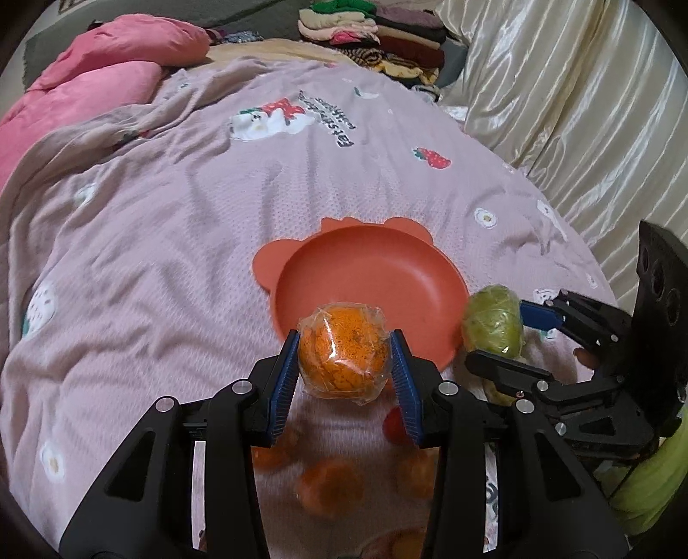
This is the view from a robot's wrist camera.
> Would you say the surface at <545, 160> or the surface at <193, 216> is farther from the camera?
It would be the surface at <545, 160>.
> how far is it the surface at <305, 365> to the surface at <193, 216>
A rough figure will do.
About 6 inches apart.
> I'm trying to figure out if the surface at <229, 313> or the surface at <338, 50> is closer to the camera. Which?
The surface at <229, 313>, it seems.
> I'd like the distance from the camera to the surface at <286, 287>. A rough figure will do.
I'd estimate 7 inches.
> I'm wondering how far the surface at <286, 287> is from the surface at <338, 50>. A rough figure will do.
I'd say 62 inches.
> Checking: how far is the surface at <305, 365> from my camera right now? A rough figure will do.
It's about 4 inches away.
